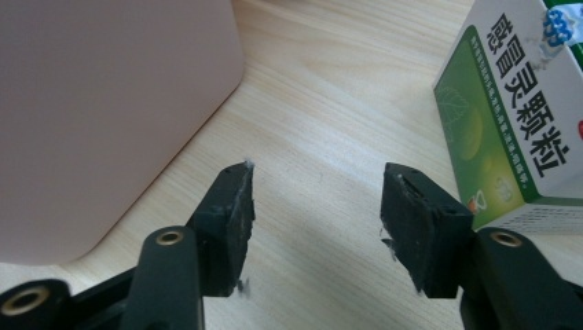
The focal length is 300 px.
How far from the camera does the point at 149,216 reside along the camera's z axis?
0.487ft

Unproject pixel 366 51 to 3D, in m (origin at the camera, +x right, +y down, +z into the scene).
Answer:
(0.047, -0.071, 0.186)

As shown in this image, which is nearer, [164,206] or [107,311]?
[107,311]

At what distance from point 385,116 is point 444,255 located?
0.350 feet

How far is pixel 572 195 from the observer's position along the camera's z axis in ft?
0.291

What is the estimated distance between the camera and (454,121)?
0.145 m

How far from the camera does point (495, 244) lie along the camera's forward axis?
0.207 ft

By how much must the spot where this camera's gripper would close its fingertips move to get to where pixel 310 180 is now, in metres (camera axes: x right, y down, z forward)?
(0.001, 0.002, 0.038)

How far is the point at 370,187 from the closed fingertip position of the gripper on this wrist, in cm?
4.6

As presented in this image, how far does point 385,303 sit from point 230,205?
8.8cm

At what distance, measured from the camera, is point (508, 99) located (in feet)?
0.344

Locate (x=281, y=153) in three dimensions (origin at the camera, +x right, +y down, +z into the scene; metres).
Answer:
(-0.005, -0.006, 0.159)

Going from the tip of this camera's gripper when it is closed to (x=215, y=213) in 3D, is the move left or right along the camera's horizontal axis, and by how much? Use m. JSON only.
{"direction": "left", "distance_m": 0.027}

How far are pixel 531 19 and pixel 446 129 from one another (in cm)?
6.7

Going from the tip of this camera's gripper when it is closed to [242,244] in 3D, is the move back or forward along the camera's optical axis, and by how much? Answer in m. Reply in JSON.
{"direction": "back", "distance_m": 0.028}

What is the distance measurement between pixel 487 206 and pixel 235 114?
130mm

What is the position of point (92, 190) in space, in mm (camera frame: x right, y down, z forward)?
(-83, 11, 124)

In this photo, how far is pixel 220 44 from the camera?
0.149 m

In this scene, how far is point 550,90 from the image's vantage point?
8.6 cm

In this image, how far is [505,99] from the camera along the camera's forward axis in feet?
0.349

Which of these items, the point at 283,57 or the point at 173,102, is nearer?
the point at 173,102

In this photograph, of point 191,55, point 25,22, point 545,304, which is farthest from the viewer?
point 191,55

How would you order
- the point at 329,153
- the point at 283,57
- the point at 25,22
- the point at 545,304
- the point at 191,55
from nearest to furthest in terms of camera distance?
the point at 545,304 < the point at 25,22 < the point at 191,55 < the point at 329,153 < the point at 283,57

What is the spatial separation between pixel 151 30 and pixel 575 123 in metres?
0.139

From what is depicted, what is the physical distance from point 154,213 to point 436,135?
0.493ft

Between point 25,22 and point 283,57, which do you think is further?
point 283,57

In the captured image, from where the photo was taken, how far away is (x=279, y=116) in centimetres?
16.9
